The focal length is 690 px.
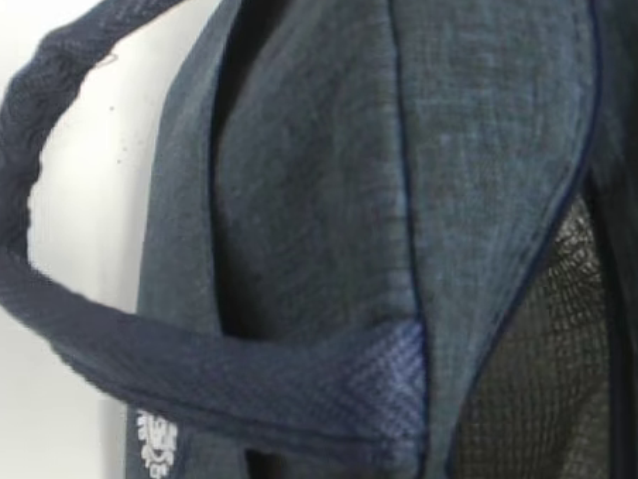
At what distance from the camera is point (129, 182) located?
1.117ft

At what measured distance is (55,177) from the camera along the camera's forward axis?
33.5 centimetres

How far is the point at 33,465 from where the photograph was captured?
0.980ft

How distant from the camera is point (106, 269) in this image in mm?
327

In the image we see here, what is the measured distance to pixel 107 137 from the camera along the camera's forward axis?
0.345 m

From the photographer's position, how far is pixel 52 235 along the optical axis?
1.072 ft

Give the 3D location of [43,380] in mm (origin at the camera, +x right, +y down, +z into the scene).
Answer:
(-116, 59, 309)

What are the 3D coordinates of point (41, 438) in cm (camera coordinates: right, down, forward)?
(-11.3, 8.1, 30.2)

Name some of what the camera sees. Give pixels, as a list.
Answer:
- bag (482, 92)

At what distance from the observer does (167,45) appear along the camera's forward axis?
14.40 inches

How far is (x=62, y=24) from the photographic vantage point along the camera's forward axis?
1.173ft
